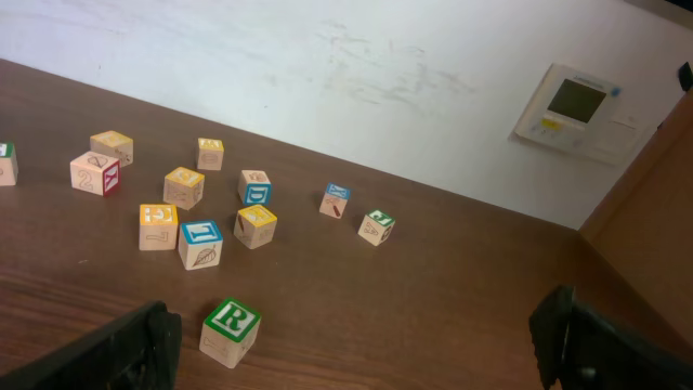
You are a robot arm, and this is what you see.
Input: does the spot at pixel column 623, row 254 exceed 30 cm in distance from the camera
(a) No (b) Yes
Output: (b)
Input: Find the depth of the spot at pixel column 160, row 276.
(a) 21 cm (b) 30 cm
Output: (b)
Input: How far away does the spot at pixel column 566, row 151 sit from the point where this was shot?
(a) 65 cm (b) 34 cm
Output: (a)
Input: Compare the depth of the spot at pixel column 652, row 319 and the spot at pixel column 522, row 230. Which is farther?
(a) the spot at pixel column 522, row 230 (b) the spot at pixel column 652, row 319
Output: (a)
